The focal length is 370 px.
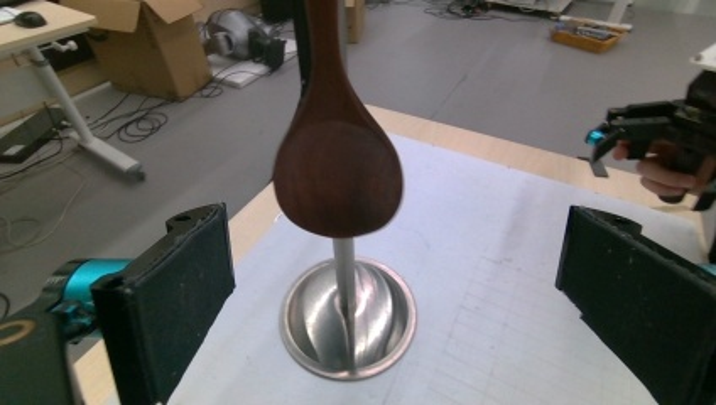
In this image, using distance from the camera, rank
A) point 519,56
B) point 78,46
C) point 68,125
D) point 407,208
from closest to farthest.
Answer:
point 407,208
point 68,125
point 78,46
point 519,56

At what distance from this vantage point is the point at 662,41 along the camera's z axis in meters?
2.488

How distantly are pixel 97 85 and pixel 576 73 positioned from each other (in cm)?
286.7

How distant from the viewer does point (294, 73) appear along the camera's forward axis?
2240 mm

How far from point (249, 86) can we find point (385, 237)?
192.3 cm

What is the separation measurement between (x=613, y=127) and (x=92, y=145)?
1.918m

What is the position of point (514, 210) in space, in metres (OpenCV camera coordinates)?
(0.219, 0.011, 0.514)

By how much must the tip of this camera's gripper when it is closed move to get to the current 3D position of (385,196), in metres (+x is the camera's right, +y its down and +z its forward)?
(0.006, -0.011, 0.098)

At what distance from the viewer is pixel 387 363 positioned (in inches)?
14.18

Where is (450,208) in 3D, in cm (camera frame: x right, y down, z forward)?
(13.0, 0.8, 51.8)

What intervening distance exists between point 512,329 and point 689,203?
1.183ft

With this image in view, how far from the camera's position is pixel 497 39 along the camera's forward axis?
100.54 inches

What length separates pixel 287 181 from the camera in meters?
0.203

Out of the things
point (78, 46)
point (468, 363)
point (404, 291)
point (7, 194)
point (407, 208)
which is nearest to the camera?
point (468, 363)

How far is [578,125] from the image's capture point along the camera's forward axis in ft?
5.769

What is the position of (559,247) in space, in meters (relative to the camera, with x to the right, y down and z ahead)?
(0.256, 0.057, 0.463)

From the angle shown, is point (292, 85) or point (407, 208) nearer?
point (407, 208)

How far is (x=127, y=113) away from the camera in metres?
1.949

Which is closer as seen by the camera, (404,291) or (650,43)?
(404,291)

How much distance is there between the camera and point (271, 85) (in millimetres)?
2140

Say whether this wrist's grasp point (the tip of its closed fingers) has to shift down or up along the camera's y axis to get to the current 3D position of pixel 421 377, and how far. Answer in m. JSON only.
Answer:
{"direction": "down", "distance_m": 0.161}

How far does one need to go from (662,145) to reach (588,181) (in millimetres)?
213

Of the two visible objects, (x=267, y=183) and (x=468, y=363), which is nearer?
(x=468, y=363)

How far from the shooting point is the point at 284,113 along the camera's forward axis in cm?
191.3

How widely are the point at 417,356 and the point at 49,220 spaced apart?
161.6cm

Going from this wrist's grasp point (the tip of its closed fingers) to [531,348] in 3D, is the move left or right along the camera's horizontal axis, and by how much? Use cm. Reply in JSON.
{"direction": "right", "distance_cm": 16.6}

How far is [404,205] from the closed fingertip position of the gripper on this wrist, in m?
0.416
